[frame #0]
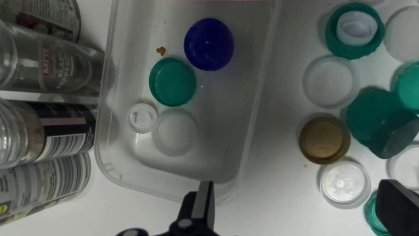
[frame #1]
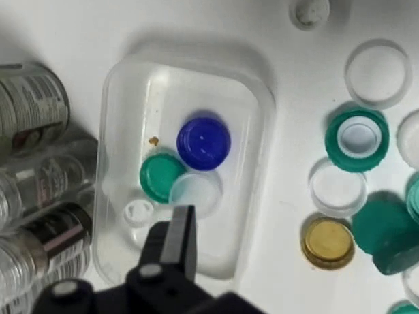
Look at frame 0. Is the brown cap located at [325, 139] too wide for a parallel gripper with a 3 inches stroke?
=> No
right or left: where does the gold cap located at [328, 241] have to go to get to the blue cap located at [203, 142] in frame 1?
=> Left
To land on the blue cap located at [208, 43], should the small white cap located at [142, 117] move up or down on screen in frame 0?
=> Up
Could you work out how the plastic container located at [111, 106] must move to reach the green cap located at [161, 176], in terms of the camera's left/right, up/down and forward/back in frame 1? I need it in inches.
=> Right: 1.6 inches / down: 2.2 inches / back: 0.4 inches
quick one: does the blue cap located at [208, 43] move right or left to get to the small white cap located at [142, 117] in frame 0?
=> Left
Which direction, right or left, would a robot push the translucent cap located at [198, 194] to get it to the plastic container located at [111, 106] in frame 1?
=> Left
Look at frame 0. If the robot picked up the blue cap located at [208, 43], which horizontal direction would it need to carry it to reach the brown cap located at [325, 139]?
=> Right
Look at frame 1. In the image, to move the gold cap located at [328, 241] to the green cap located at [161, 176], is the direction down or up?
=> Up
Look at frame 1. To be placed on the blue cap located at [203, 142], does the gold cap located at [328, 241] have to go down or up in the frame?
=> Up
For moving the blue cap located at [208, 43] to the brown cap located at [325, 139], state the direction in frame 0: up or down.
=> Down
